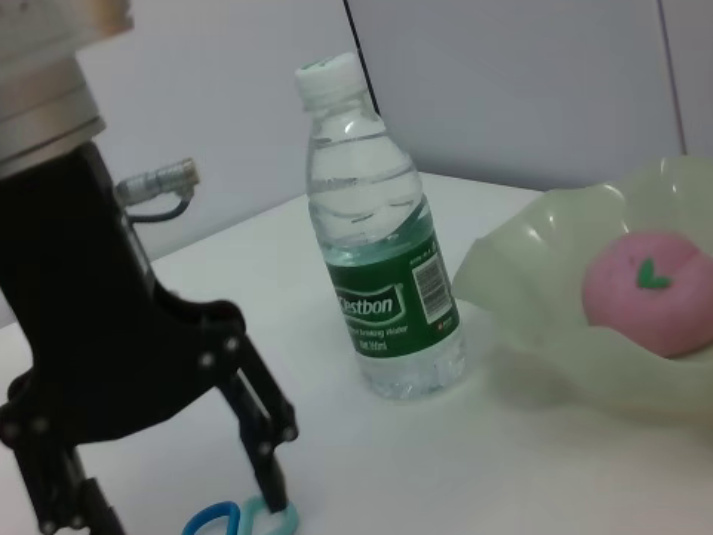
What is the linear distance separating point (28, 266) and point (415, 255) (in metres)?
0.208

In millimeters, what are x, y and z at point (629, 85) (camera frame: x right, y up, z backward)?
(180, 120, -600)

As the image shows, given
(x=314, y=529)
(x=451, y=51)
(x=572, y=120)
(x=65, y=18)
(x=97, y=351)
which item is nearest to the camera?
(x=65, y=18)

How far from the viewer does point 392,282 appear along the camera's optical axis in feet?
1.450

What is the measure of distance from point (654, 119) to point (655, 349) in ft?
0.727

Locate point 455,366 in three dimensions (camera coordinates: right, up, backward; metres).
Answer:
(0.052, -0.052, -0.472)

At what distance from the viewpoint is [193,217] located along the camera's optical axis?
2.834ft

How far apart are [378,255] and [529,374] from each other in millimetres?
102

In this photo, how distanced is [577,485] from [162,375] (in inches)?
7.05

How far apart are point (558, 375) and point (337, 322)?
0.179 metres

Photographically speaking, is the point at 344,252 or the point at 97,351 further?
the point at 344,252

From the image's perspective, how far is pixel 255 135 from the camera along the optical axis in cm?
87.3

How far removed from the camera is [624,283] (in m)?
0.432

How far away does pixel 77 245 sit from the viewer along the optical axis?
0.925ft

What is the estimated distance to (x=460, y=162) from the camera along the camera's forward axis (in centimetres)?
83.2

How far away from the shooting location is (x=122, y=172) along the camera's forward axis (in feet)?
2.700

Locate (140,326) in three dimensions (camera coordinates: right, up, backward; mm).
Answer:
(-72, -20, -296)

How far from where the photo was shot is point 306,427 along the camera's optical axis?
477mm

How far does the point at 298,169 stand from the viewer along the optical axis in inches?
35.56

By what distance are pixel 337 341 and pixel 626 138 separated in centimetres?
24.7

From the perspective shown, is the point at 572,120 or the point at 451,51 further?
the point at 451,51

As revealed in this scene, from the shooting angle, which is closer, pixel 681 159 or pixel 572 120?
pixel 681 159

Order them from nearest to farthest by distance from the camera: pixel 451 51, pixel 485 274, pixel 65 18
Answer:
pixel 65 18 < pixel 485 274 < pixel 451 51
